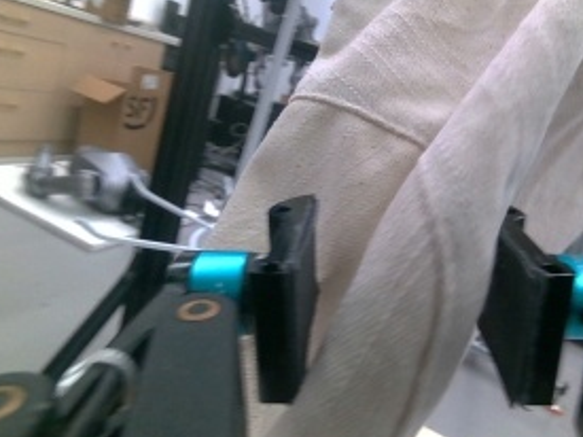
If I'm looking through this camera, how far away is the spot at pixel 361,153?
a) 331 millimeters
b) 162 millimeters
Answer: b
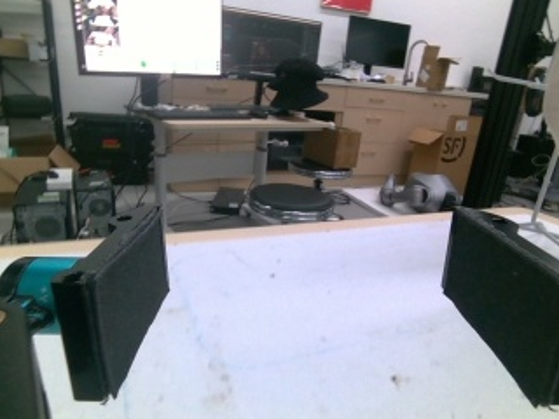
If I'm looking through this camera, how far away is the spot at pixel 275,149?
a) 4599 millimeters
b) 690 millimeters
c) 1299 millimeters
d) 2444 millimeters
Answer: d
